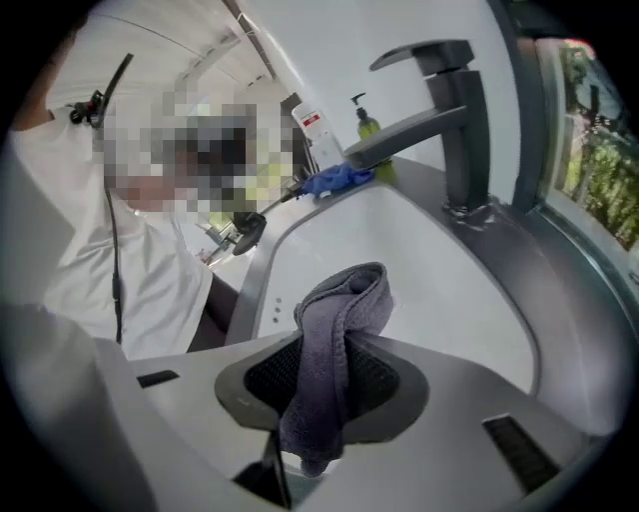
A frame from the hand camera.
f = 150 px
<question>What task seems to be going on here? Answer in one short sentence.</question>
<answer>A gripper seems to be handling a folded cloth at a sink, perhaps to wipe it.</answer>
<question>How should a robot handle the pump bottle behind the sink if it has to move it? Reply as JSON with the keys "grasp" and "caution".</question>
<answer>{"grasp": "hold it around the body and keep it upright", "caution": "avoid pressing the pump head or squeezing hard"}</answer>
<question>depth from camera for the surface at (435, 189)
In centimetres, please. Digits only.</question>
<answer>20.2</answer>
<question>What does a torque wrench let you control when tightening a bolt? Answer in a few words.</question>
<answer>How tightly it's turned (the torque)</answer>
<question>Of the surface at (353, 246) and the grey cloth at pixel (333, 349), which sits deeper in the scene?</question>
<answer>surface at (353, 246)</answer>
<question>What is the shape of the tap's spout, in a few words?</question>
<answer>Straight, flat-sided bar</answer>
